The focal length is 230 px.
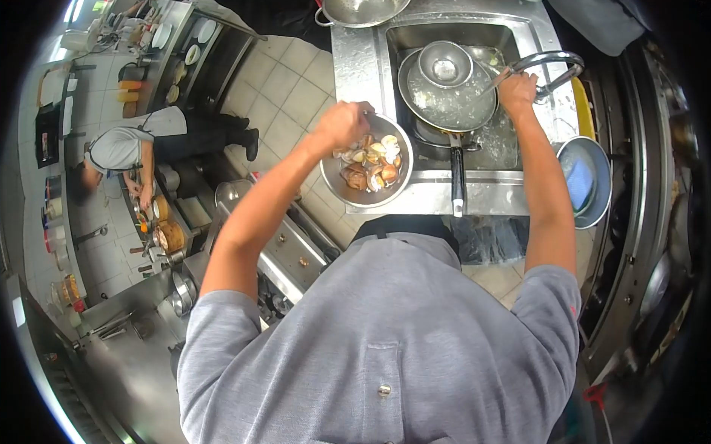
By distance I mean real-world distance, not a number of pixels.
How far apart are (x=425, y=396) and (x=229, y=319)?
220 mm

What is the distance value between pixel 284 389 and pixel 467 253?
89.9 centimetres

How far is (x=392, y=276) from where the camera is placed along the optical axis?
1.238 feet

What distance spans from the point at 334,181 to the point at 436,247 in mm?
304

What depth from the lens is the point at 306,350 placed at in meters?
0.216

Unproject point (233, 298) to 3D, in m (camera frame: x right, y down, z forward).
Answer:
(-0.144, 0.091, 0.238)

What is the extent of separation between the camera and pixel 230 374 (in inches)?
6.50

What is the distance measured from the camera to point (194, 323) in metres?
0.203

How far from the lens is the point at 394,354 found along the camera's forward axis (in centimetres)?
21.2

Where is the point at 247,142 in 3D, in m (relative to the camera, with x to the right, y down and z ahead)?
(-0.899, -0.662, 1.709)

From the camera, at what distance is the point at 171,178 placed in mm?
1431

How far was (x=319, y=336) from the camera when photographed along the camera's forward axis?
0.239 m

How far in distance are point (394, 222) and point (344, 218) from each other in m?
0.526

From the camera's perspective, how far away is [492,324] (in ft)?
0.779

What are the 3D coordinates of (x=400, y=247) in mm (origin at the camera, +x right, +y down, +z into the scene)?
(93, 52, 471)

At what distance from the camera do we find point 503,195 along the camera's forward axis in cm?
47.6

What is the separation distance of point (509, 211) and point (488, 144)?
0.782ft
